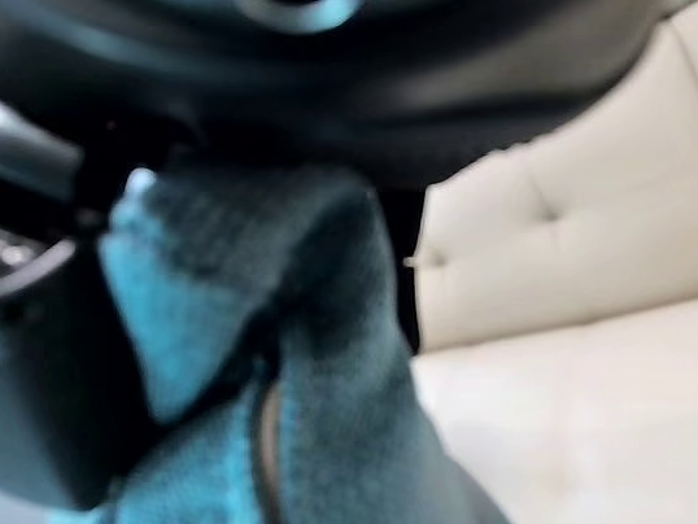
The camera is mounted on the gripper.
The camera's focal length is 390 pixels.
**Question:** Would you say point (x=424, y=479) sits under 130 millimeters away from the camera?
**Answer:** yep

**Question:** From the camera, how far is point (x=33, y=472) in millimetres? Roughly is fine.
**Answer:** approximately 67 millimeters

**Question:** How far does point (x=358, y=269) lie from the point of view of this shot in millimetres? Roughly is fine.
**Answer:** approximately 71 millimeters

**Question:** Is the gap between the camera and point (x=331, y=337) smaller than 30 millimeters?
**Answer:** nope

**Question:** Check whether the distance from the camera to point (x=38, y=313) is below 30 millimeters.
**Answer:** nope

